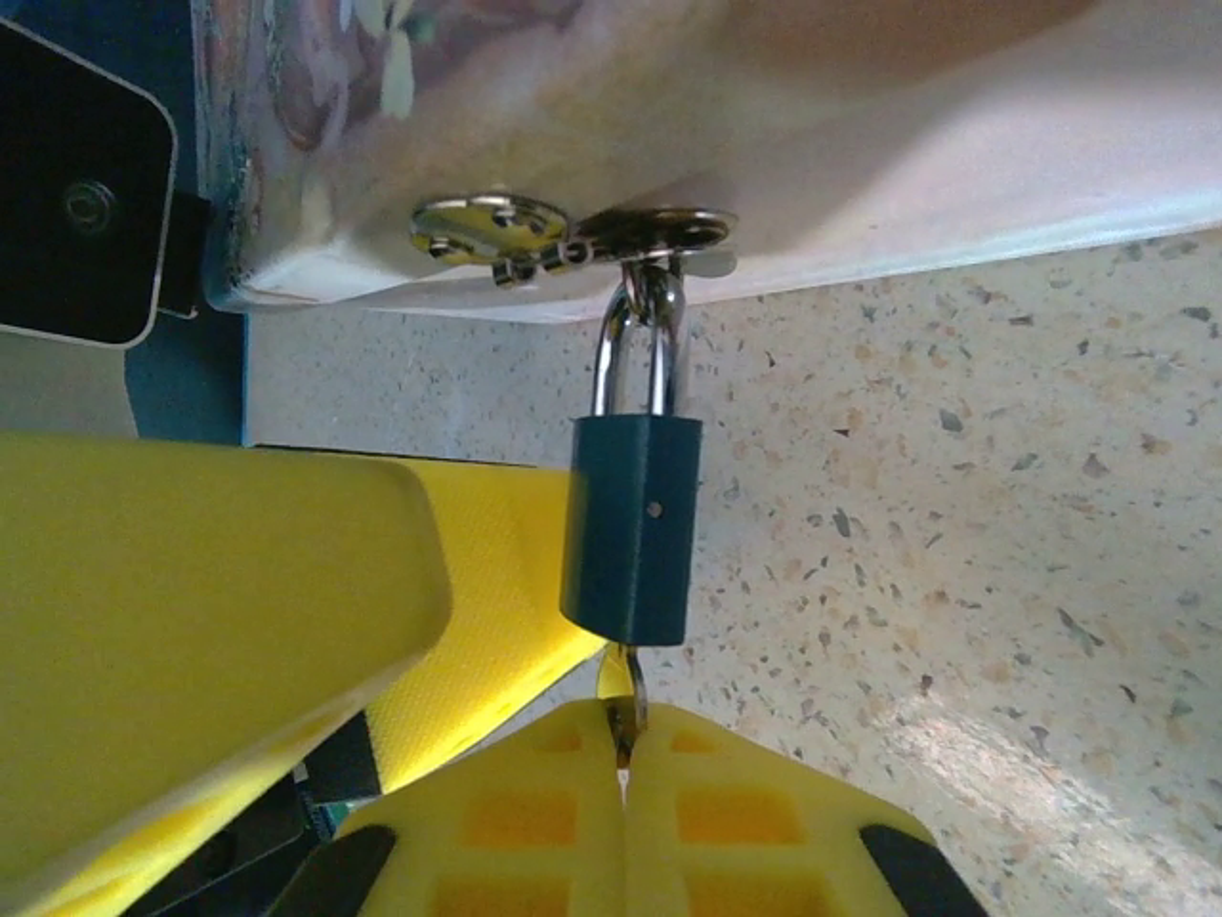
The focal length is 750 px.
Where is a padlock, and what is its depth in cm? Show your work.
Location: (634, 459)
Endpoints: (621, 642), (652, 261)
Apparent span = √((652 − 621)² + (642 − 261)²) = 382 px
Real span ≈ 4.4 cm
Distance = focal length × real span / apparent span = 750 × 4.4 / 382 = 8.6 cm
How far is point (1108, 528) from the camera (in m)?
0.097
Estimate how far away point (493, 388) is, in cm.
23.6
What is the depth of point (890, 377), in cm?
12.3
